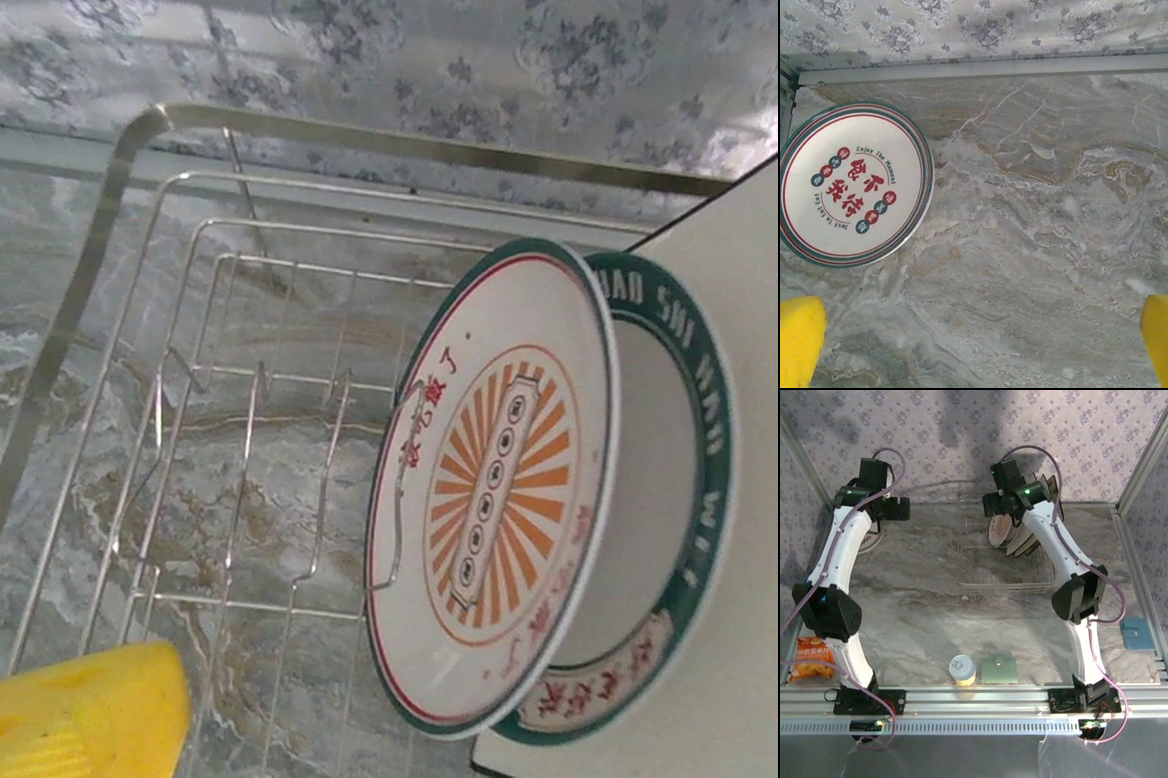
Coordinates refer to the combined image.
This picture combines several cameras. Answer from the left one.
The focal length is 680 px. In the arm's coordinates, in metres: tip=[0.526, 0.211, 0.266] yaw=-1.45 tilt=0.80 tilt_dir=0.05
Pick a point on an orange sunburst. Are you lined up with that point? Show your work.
Orange sunburst: at (491, 494)
Where the gripper would land, going straight down: (467, 670)
Offset right in the picture ≈ 0.009 m
Offset up in the picture ≈ 0.061 m
Picture right, in the arm's axes = (cos(yaw), sin(yaw)) = (cos(-1.45), sin(-1.45)) = (0.121, -0.993)
Picture up, in the arm's axes = (-sin(yaw), cos(yaw)) = (0.993, 0.121)
Move = offset right · picture right + offset up · picture up = 0.009 · (0.121, -0.993) + 0.061 · (0.993, 0.121) = (0.062, -0.002) m
Target = tip + move = (0.526, 0.211) + (0.062, -0.002) = (0.588, 0.209) m
Distance to move = √(0.062² + (-0.002)²) = 0.062 m
Lined up (within 0.02 m)? 0.062 ≥ 0.02, so no
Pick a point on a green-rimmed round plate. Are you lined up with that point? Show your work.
Green-rimmed round plate: at (669, 503)
Where the gripper would land, going straight down: (467, 670)
Offset right in the picture ≈ 0.062 m
Offset up in the picture ≈ 0.048 m
Picture right, in the arm's axes = (cos(yaw), sin(yaw)) = (cos(-1.45), sin(-1.45)) = (0.121, -0.993)
Picture up, in the arm's axes = (-sin(yaw), cos(yaw)) = (0.993, 0.121)
Move = offset right · picture right + offset up · picture up = 0.062 · (0.121, -0.993) + 0.048 · (0.993, 0.121) = (0.055, -0.056) m
Target = tip + move = (0.526, 0.211) + (0.055, -0.056) = (0.581, 0.155) m
Distance to move = √(0.055² + (-0.056)²) = 0.078 m
Lined up (within 0.02 m)? 0.078 ≥ 0.02, so no
